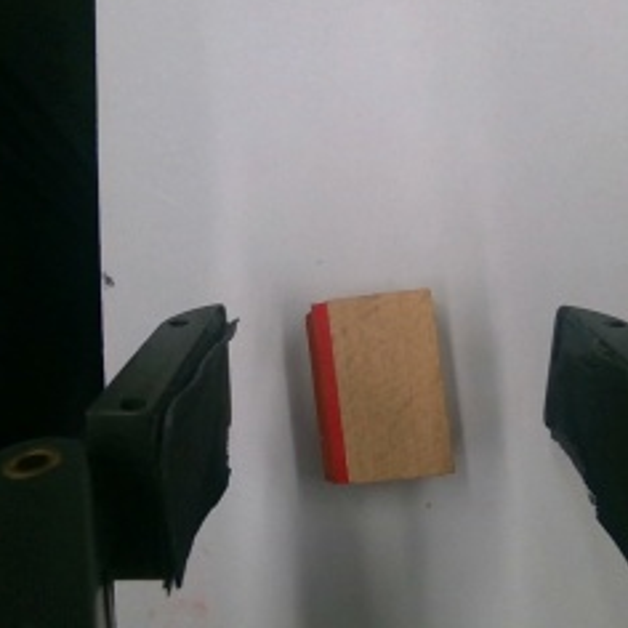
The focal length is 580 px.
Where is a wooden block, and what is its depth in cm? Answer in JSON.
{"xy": [373, 331], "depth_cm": 11.1}
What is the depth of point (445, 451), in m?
0.109
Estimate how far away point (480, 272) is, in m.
0.126
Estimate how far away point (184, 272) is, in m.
0.131
